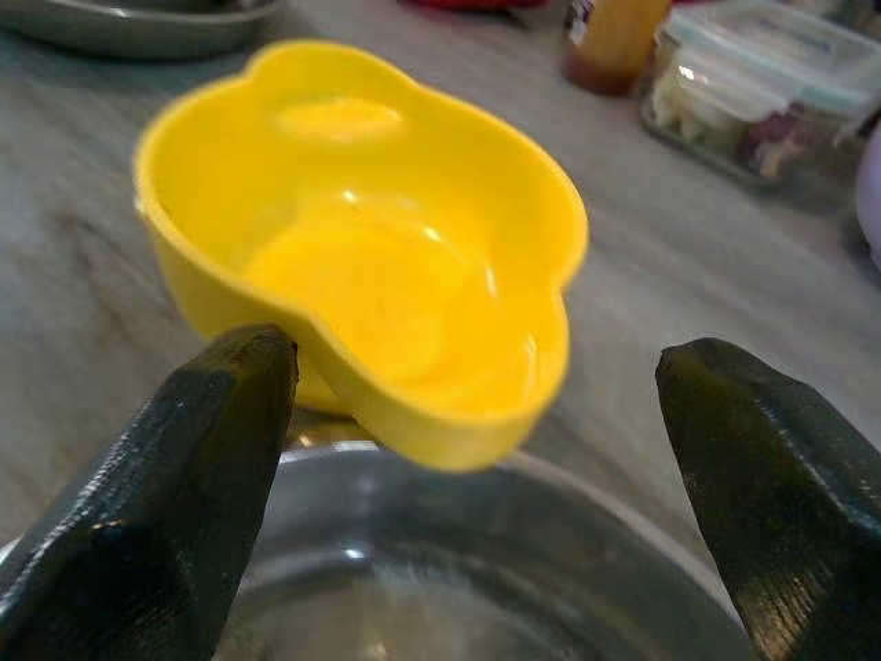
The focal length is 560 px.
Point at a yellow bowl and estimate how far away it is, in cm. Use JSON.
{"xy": [325, 198], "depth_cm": 17.3}
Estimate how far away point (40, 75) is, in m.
0.22
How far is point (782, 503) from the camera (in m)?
0.07
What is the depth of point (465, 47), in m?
0.34
